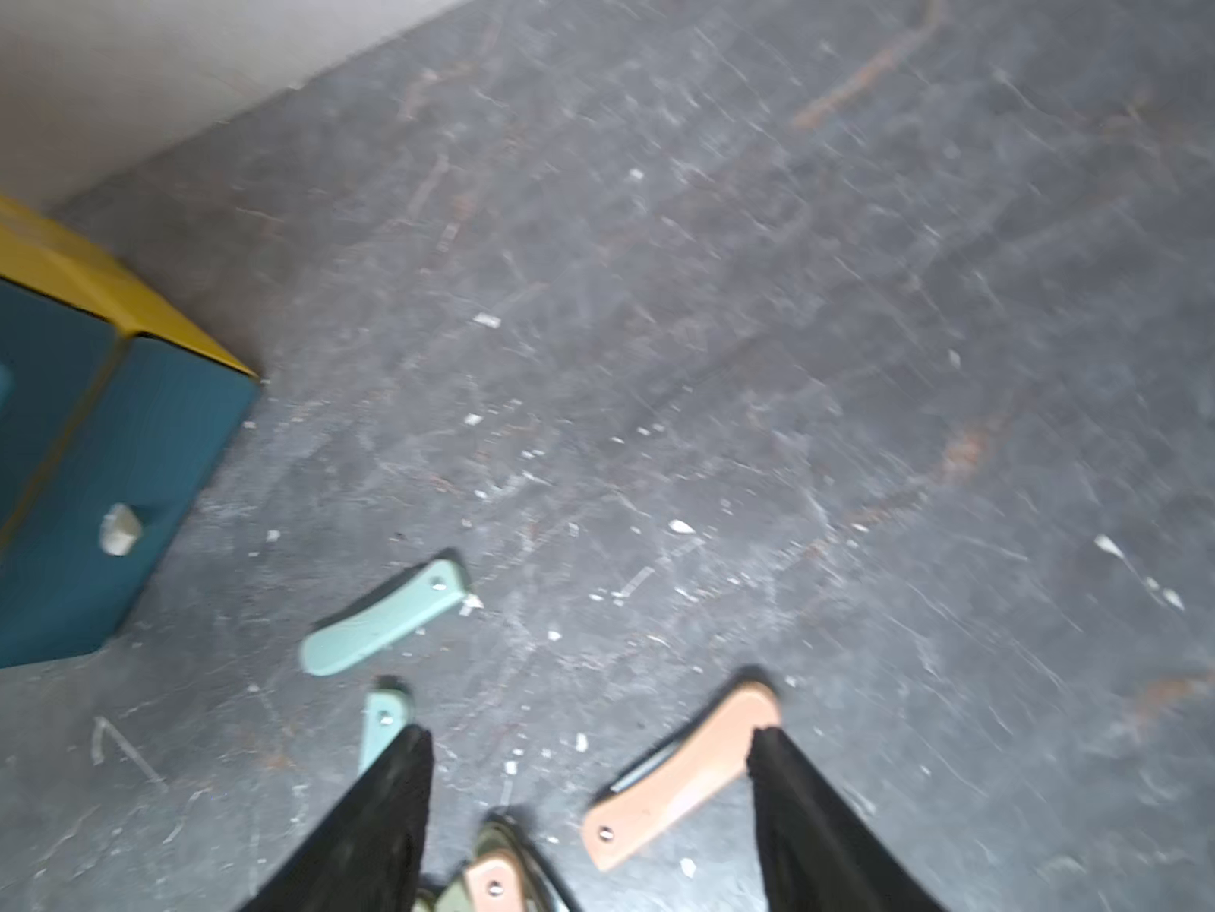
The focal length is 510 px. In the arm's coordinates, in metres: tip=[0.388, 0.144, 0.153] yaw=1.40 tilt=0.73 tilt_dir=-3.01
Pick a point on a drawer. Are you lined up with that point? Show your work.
Drawer: pixel (55, 600)
Where the gripper would land if lowered vertically: (683, 654)
Offset right in the picture: about -0.323 m
Offset up in the picture: about 0.018 m
Picture right, in the arm's axes = (cos(yaw), sin(yaw)) = (cos(1.40), sin(1.40)) = (0.170, 0.985)
Picture up, in the arm's axes = (-sin(yaw), cos(yaw)) = (-0.985, 0.170)
Move = offset right * picture right + offset up * picture up = -0.323 * (0.170, 0.985) + 0.018 * (-0.985, 0.170) = (-0.073, -0.315) m
Goal = tip + move = (0.388, 0.144) + (-0.073, -0.315) = (0.315, -0.171) m
Distance to move = sqrt((-0.073)^2 + (-0.315)^2) = 0.323 m
Lined up (within 0.02 m)? 0.323 >= 0.02, so no
